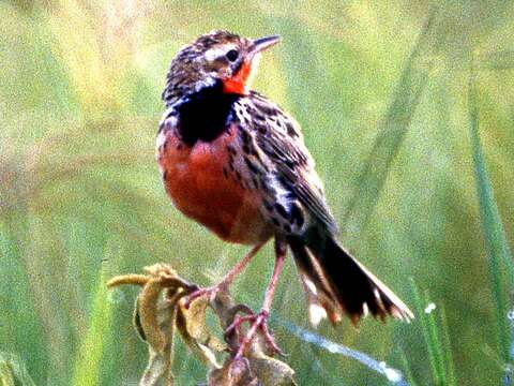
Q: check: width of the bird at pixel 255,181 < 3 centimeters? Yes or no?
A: No
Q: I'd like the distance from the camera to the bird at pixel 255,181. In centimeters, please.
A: The bird at pixel 255,181 sits about 80.0 centimeters away.
